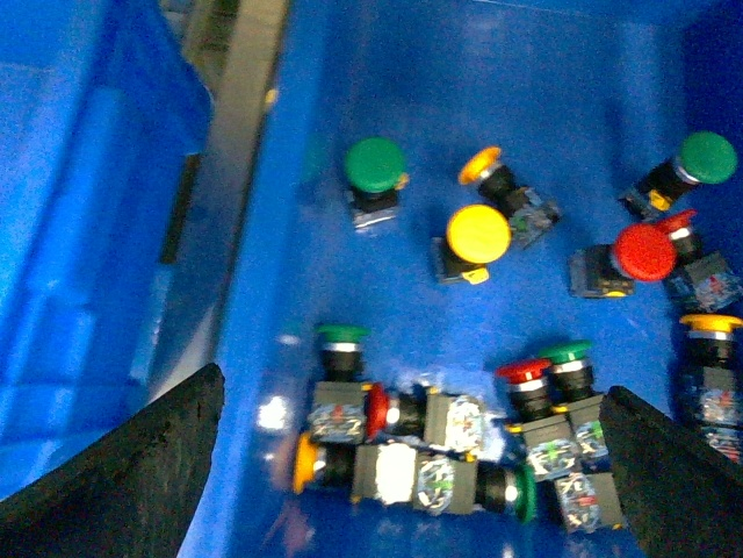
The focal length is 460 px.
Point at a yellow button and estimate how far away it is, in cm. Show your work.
Pixel: (478, 233)
Endpoints: (447, 234), (510, 234)
Apparent span = 510 - 447 = 63 px
True span ~ 3.8 cm
Distance = focal length * true span / apparent span = 460 * 3.8 / 63 = 27.7 cm
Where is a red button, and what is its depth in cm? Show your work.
Pixel: (377, 400)
Endpoints: (375, 438), (379, 383)
Apparent span = sqrt((379 - 375)**2 + (438 - 383)**2) = 55 px
True span ~ 3.4 cm
Distance = focal length * true span / apparent span = 460 * 3.4 / 55 = 28.4 cm
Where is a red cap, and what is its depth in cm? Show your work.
Pixel: (643, 250)
Endpoints: (622, 231), (666, 275)
Apparent span = sqrt((666 - 622)**2 + (275 - 231)**2) = 62 px
True span ~ 3.7 cm
Distance = focal length * true span / apparent span = 460 * 3.7 / 62 = 27.5 cm
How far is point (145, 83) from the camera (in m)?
0.27
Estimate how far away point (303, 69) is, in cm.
21.3
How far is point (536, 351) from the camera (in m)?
0.33
